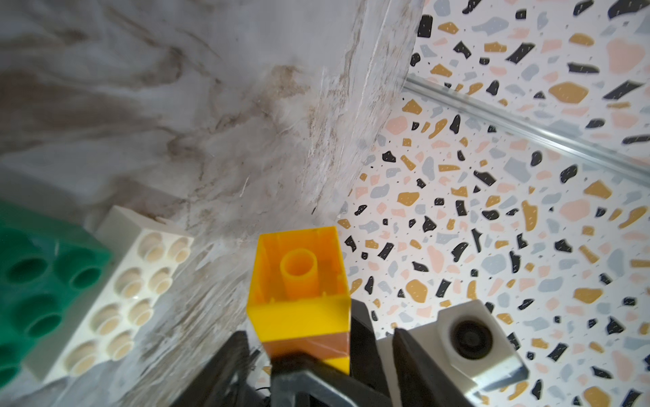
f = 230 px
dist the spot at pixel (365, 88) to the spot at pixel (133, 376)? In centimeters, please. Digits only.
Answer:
38.1
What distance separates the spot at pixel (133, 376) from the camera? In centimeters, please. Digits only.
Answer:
16.1
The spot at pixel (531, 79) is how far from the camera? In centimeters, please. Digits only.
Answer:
49.3
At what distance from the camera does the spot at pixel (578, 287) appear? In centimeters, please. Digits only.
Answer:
60.0
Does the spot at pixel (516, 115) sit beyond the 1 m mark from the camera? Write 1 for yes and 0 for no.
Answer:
0
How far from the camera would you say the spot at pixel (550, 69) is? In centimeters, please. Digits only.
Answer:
45.6
